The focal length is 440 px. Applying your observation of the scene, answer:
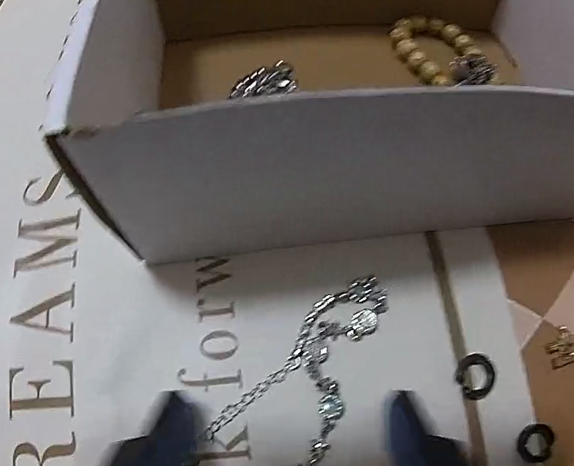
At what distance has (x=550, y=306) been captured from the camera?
0.439 feet

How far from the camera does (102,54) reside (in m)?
0.105

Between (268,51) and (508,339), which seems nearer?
(508,339)

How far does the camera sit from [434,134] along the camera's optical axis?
0.096 metres

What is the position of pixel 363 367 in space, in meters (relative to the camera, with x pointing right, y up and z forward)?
(0.023, -0.040, 0.126)

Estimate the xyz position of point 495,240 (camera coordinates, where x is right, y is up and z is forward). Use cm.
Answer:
(7.5, -0.1, 14.6)

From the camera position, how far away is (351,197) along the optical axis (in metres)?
0.119

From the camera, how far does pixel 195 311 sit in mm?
134

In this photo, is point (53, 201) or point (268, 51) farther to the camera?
point (268, 51)

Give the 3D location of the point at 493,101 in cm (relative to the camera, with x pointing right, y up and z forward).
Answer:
(4.5, 3.0, 8.6)

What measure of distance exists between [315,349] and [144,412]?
56 millimetres

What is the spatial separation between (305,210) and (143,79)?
0.265ft

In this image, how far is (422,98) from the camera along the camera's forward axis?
0.084m

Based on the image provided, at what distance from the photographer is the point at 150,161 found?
0.301 feet

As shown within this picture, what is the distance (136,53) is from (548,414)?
0.186 meters

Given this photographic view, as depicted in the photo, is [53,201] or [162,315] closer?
[162,315]

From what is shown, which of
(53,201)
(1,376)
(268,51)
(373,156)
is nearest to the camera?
(373,156)

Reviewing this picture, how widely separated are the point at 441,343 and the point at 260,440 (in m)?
0.063

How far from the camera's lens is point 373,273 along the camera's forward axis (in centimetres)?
14.0

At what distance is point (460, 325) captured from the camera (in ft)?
0.432

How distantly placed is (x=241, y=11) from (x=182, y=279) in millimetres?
125

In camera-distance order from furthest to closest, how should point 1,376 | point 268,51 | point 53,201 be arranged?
point 268,51 → point 53,201 → point 1,376

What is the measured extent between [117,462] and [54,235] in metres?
0.099
